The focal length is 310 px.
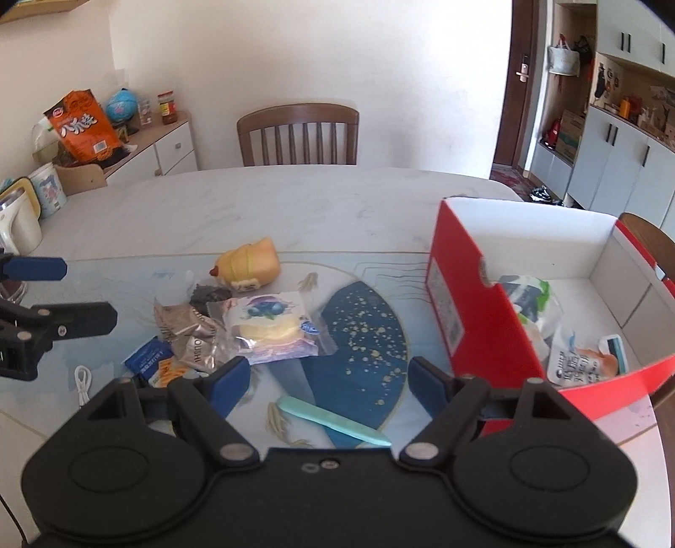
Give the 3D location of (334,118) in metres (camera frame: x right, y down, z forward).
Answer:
(0.016, -0.616, 1.025)

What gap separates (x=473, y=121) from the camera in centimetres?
104.6

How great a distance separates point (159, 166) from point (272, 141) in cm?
43.1

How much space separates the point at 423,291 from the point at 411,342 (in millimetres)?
74

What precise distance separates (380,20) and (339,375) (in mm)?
1172

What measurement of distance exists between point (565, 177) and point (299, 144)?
2.23m

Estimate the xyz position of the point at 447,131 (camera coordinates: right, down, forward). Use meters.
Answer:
(0.474, -0.632, 1.093)

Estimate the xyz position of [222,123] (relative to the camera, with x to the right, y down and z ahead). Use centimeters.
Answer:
(-43.7, -66.5, 109.2)

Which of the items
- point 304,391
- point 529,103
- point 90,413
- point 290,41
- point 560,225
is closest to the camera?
point 90,413

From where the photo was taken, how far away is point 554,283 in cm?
33.7

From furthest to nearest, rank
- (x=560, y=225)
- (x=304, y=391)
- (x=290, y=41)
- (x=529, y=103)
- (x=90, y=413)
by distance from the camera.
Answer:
(x=529, y=103)
(x=290, y=41)
(x=560, y=225)
(x=304, y=391)
(x=90, y=413)

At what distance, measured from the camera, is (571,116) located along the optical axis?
1.65 m

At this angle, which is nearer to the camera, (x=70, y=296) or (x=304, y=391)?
(x=304, y=391)

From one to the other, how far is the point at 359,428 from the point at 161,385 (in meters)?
0.17

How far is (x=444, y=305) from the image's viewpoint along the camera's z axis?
284 millimetres

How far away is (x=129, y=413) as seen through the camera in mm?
62

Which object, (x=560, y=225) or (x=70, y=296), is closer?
(x=560, y=225)

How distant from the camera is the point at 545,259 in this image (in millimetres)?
322

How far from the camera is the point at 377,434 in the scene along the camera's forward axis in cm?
21.7

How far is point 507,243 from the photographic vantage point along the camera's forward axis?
30.5 cm

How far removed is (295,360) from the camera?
10.86 inches

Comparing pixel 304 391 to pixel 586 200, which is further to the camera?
pixel 586 200

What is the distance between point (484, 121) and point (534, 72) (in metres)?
1.97
